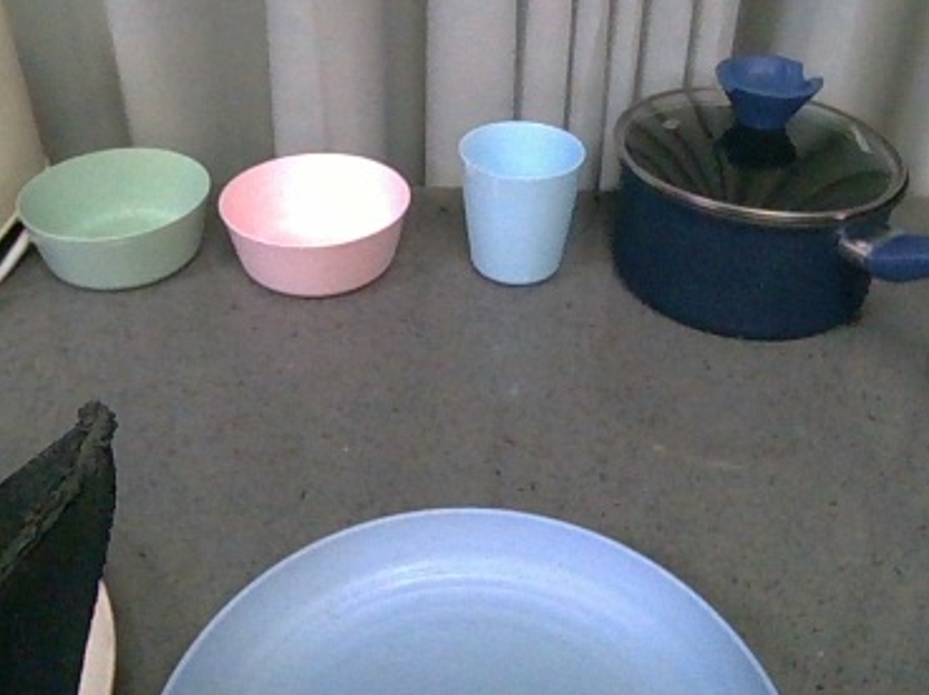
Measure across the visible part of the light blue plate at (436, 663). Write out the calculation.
Real size ~ 20.8 cm
Opposite edges: (180, 664), (759, 664)
Size in pixels = 759 - 180 = 579 px
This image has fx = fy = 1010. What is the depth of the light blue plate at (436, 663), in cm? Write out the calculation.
Distance = focal length * real size / size in pixels = 1010 * 20.8 / 579 = 36.3 cm
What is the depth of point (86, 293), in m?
0.603
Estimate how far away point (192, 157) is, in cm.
72.4
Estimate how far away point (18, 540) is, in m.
0.080
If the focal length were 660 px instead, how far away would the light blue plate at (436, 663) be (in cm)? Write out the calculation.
Distance = focal length * real size / size in pixels = 660 * 20.8 / 579 = 23.7 cm
